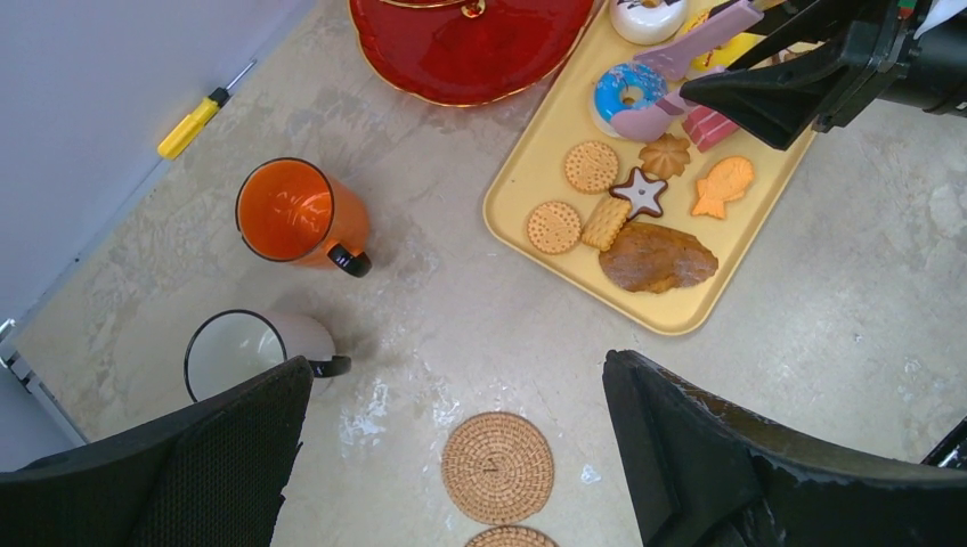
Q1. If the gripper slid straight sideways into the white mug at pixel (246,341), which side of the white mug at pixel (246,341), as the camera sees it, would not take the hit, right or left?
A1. Left.

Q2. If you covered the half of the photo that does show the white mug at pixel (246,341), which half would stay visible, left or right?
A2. Right.

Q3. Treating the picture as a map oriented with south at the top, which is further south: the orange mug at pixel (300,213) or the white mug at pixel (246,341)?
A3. The orange mug.

